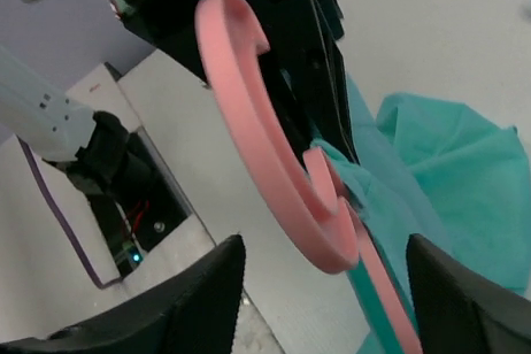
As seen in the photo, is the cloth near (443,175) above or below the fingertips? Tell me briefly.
The cloth near (443,175) appears above the fingertips in the photo.
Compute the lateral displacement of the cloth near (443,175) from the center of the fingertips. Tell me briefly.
For the cloth near (443,175): 4.7 in right.
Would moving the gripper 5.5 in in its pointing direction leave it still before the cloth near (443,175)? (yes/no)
yes
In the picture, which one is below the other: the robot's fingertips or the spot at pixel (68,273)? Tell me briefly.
The spot at pixel (68,273) appears below the robot's fingertips in the picture.
